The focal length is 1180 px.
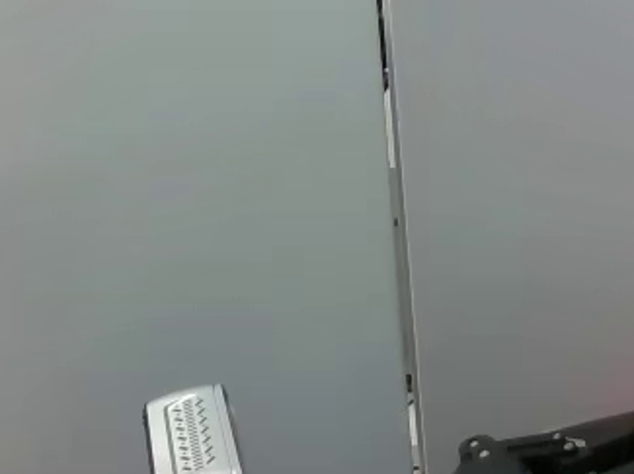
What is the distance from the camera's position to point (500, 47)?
73.5cm

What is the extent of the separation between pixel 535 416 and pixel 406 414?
0.079 meters

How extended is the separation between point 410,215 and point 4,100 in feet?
0.901

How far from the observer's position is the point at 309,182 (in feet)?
2.469

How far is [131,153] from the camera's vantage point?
2.500ft

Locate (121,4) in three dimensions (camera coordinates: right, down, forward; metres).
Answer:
(-0.126, -0.151, 0.760)

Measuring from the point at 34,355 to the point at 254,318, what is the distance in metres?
0.147

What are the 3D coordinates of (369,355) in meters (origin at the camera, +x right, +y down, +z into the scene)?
(0.033, 0.076, 0.751)

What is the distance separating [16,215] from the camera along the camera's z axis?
0.768m

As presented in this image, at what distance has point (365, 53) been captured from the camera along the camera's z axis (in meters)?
0.747

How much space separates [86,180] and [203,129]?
8.4cm

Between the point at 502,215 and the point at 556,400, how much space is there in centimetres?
11.9

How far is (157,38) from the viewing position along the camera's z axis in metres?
0.759

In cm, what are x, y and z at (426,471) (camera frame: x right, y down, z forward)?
(6.9, 14.7, 74.9)

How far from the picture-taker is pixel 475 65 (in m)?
0.738

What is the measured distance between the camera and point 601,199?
727 millimetres

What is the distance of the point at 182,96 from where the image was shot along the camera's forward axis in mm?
759

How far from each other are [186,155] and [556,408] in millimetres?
282
